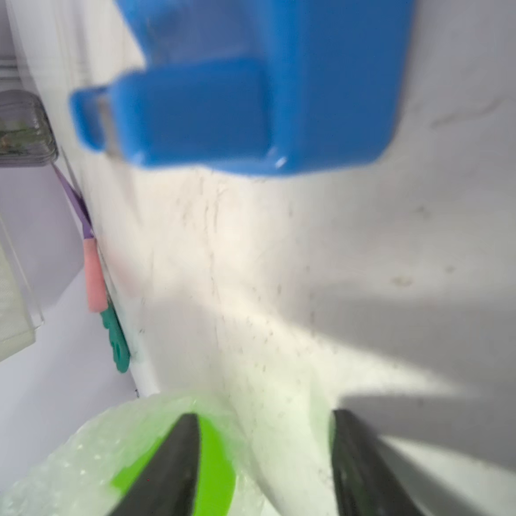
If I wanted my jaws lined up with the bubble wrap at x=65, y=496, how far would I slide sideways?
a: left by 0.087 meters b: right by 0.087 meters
a: left by 0.087 meters
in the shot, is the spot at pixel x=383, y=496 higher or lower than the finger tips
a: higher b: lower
b: lower
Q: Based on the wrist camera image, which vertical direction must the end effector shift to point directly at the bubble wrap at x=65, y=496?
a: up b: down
b: down
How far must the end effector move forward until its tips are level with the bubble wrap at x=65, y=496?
0.010 meters
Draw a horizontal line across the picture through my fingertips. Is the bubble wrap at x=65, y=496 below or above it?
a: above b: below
b: below
